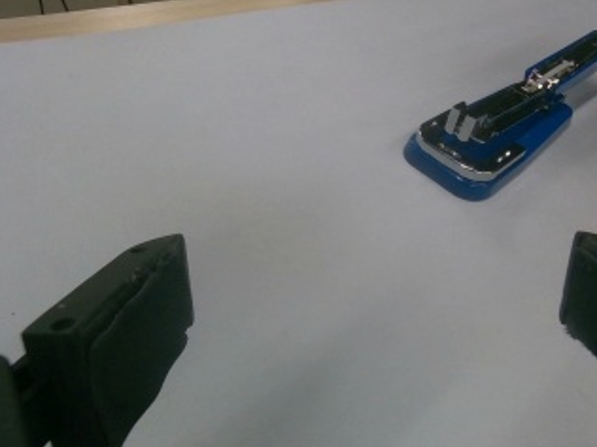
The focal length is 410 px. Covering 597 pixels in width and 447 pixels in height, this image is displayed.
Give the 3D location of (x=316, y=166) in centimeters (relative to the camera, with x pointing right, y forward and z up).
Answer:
(1.1, 23.3, 3.2)

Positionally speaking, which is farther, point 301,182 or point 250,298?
point 301,182

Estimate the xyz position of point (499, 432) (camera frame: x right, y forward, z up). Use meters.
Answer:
(0.072, 0.140, -0.075)

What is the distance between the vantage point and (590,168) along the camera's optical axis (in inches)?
9.61

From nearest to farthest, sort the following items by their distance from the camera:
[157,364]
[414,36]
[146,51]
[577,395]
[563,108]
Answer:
[157,364]
[577,395]
[563,108]
[146,51]
[414,36]

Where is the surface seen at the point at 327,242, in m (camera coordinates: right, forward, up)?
(0.014, 0.196, -0.009)

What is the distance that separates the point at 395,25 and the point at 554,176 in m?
0.215

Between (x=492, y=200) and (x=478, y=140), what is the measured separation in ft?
0.113

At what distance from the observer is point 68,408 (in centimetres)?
6.3

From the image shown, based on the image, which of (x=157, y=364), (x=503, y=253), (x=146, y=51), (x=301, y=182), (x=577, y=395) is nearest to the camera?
(x=157, y=364)

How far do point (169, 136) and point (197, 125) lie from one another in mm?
19

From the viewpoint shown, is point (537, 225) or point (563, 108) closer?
point (537, 225)

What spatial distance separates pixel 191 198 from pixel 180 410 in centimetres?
10.3

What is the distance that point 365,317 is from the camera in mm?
170

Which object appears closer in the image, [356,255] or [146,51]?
[356,255]

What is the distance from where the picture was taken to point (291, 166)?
23.2 centimetres

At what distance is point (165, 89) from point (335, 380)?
217 mm

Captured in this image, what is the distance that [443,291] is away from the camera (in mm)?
180

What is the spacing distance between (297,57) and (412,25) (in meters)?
0.134

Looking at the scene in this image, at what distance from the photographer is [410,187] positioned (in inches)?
8.83

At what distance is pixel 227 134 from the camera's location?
0.248 metres

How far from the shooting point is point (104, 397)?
0.065 meters

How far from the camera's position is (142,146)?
238 mm
